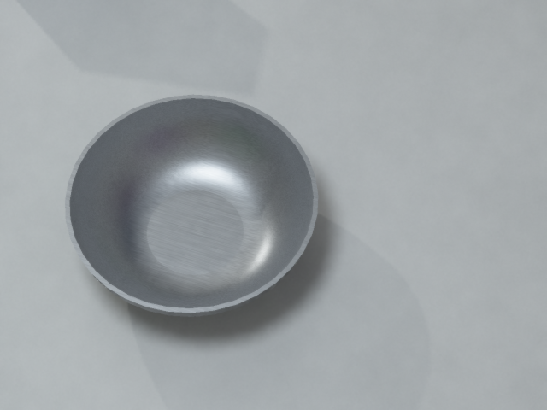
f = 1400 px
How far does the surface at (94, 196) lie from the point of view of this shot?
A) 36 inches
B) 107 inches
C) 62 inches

A

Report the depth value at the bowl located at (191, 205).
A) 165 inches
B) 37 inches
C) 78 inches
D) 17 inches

B

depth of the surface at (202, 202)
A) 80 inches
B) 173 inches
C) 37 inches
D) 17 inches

C

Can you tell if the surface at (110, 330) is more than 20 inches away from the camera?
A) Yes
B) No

A

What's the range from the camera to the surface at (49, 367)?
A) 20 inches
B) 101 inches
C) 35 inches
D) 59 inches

C

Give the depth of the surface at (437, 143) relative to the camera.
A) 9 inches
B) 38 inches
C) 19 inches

B

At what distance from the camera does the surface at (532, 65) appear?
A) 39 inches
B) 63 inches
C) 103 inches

A

